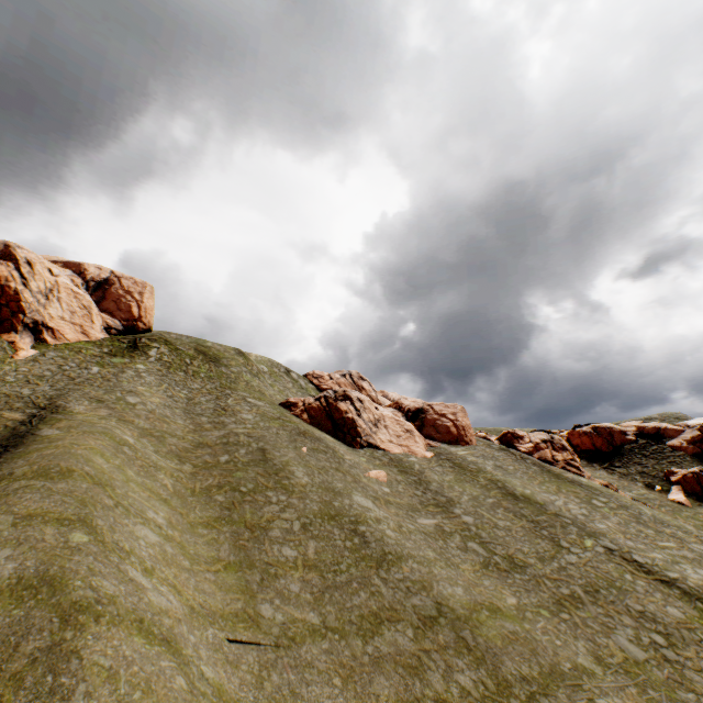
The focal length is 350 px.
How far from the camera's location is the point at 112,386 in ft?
106

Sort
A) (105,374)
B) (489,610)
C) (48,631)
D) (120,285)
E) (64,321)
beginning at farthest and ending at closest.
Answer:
(120,285) → (64,321) → (105,374) → (489,610) → (48,631)

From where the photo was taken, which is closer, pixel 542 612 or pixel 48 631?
pixel 48 631

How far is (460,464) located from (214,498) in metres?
25.4

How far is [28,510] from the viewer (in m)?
12.2

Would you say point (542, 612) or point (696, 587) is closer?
point (542, 612)

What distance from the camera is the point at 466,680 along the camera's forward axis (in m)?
14.0

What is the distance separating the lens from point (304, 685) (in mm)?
12125

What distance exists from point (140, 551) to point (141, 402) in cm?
2047

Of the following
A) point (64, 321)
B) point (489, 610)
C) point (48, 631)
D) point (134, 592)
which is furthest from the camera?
point (64, 321)

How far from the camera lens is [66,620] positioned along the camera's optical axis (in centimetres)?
905

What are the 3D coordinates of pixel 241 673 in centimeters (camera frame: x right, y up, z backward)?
(-368, -1074, -1171)

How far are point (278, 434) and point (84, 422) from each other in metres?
15.1

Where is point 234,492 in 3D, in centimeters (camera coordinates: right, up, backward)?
(-744, -897, -2234)

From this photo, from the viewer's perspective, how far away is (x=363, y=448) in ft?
124

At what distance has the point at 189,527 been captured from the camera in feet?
59.0

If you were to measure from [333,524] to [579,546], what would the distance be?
17.8 meters

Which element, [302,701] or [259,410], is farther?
[259,410]

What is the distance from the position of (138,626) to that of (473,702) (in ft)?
40.5

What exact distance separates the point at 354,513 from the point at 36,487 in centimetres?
1626

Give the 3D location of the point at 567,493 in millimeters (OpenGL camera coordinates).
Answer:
(20437, -13469, -33281)

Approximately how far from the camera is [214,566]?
16.0m

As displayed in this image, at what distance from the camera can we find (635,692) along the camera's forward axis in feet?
49.2
